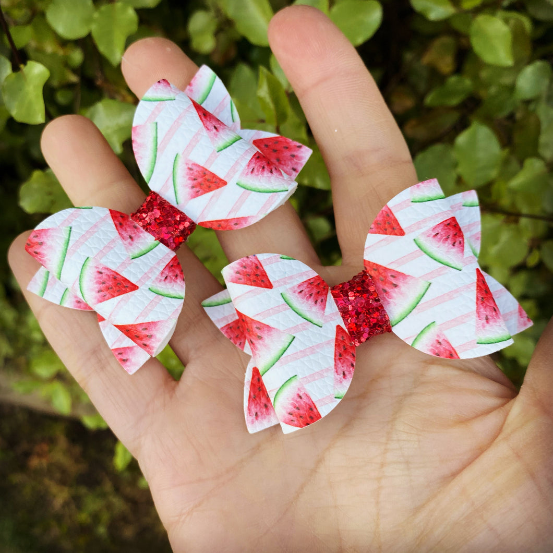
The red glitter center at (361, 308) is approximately 1 centimetre in width.
